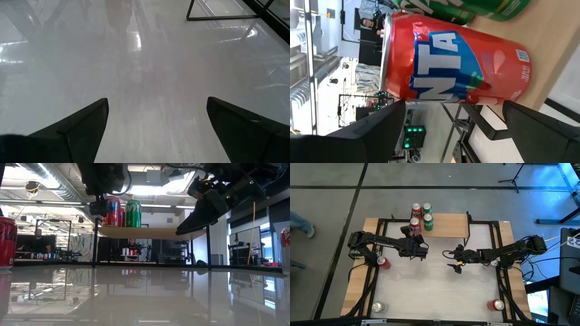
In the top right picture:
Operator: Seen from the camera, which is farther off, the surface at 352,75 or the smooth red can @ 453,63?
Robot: the surface at 352,75
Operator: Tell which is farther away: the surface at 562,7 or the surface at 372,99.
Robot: the surface at 372,99
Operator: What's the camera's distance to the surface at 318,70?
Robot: about 12.8 feet
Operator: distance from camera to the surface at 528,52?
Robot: about 0.4 feet
